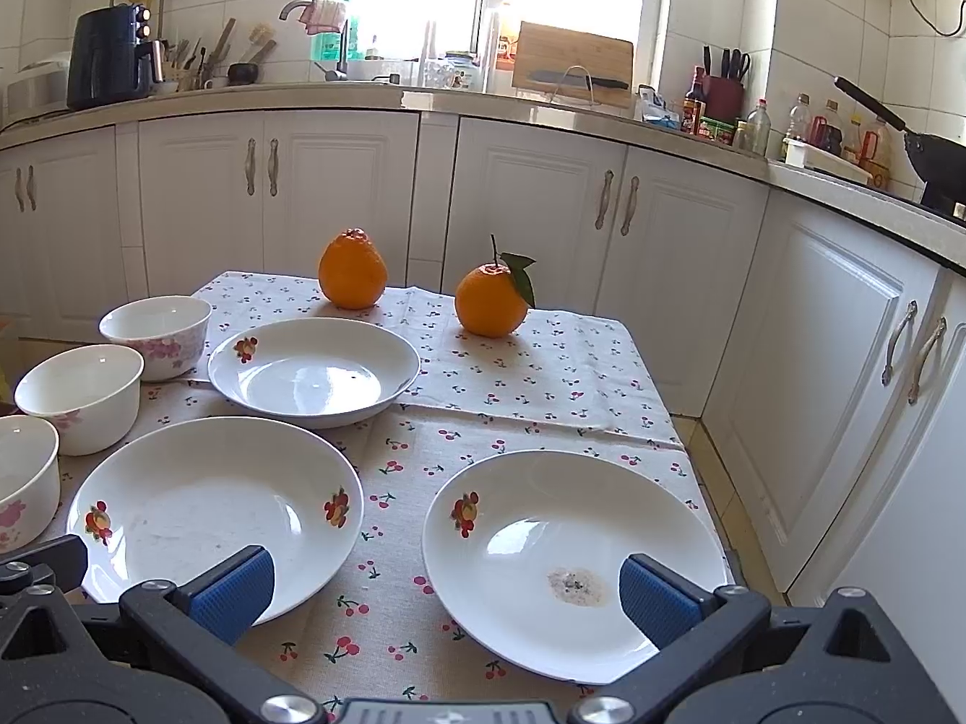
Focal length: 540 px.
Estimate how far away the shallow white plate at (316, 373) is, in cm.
46.5
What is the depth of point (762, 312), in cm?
110.6
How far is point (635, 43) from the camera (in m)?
1.33
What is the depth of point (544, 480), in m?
0.36
